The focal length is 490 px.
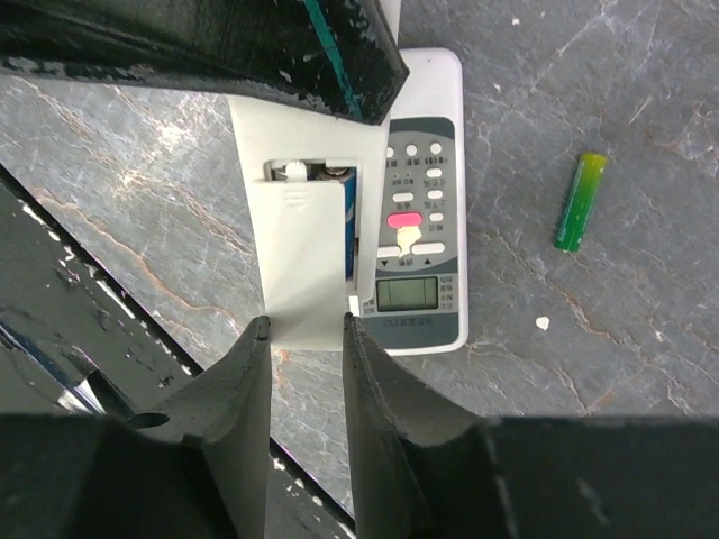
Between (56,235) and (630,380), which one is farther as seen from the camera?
(630,380)

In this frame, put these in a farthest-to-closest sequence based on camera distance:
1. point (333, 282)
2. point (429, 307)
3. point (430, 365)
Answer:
point (430, 365) > point (429, 307) > point (333, 282)

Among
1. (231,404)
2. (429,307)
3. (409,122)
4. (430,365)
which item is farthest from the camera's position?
(430,365)

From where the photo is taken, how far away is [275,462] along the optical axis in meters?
0.268

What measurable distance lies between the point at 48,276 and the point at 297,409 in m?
0.148

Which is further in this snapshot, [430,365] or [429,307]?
[430,365]

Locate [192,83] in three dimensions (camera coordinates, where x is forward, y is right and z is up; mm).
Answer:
(83, -29, 33)

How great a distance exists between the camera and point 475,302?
0.242 m

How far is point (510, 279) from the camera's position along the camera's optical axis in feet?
0.784

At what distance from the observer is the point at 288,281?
0.136m

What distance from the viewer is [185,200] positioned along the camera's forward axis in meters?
0.227

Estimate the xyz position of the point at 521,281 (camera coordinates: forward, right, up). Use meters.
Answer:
(0.239, 0.076, -0.006)

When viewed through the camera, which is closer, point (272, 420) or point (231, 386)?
point (231, 386)

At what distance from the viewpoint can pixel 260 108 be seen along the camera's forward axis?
0.101 metres

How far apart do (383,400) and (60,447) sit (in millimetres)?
59

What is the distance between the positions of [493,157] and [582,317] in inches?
3.53

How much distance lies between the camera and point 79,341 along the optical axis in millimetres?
247

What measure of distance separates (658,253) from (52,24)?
24.9cm

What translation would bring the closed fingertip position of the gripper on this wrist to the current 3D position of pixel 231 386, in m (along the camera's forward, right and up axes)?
(-0.060, -0.008, -0.004)

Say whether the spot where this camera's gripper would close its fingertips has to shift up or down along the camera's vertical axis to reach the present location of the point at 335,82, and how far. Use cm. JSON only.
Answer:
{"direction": "up", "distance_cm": 5.2}

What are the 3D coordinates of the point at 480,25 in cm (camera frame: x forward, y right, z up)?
(20.8, 5.0, 10.2)

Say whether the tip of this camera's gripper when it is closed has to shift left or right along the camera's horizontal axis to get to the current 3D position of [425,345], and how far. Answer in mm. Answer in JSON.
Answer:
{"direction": "right", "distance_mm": 46}

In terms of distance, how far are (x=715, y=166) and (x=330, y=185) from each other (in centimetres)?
19.5

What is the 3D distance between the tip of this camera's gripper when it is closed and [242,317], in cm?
10.6

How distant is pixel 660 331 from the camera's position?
0.247 metres

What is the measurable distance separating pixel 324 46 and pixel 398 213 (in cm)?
13.0

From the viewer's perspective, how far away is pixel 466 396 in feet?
0.842
